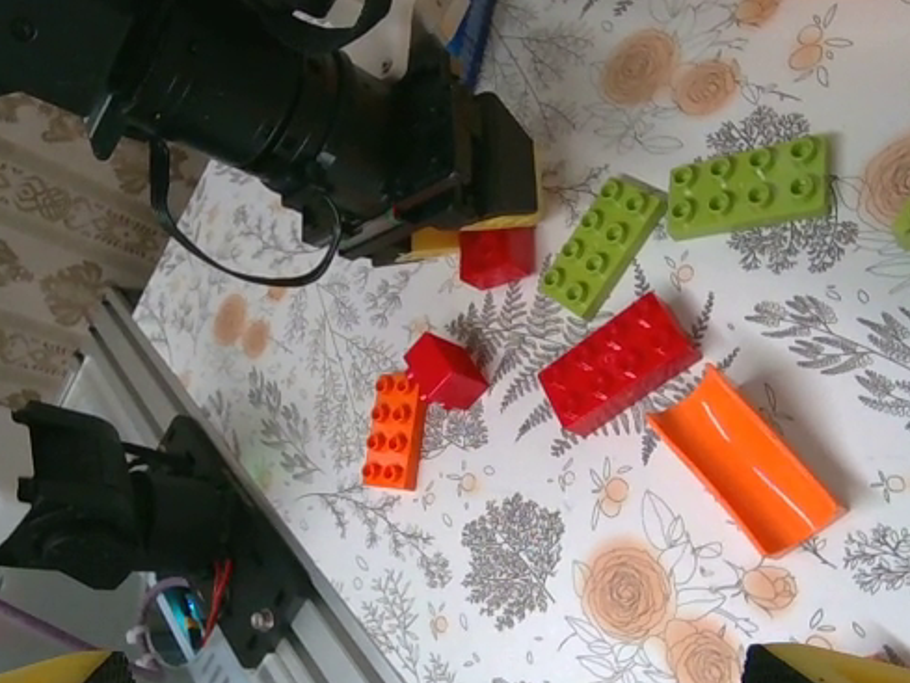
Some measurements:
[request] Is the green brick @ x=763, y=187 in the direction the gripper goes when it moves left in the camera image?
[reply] No.
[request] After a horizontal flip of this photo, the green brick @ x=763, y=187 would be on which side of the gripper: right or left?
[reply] Left.
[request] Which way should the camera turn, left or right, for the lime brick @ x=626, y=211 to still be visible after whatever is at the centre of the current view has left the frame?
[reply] Right.
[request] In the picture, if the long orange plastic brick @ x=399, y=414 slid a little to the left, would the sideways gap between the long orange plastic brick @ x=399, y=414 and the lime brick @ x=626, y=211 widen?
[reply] Yes.
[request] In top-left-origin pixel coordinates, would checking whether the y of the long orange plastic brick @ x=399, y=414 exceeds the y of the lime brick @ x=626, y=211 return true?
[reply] Yes.
